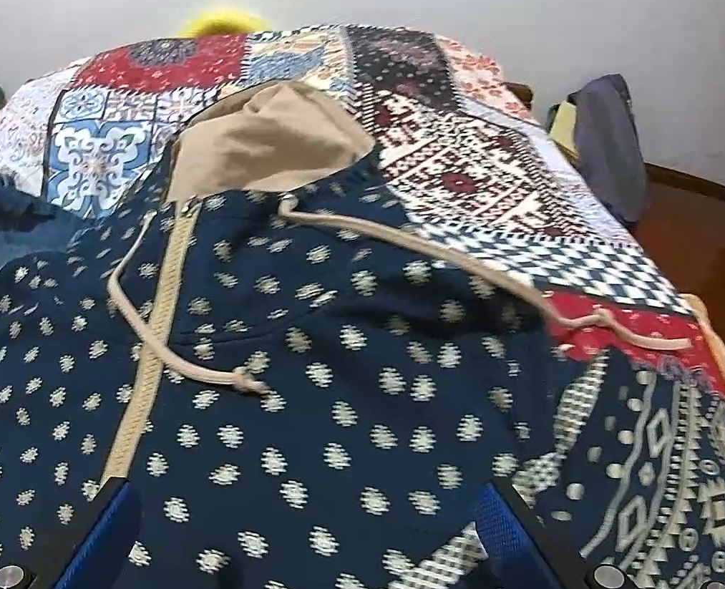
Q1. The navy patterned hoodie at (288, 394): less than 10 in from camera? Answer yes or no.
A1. Yes.

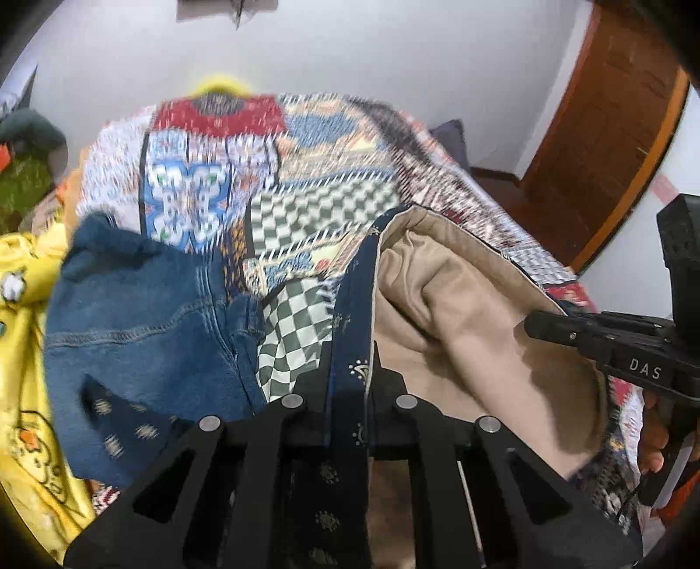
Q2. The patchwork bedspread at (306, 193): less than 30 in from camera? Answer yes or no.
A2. Yes.

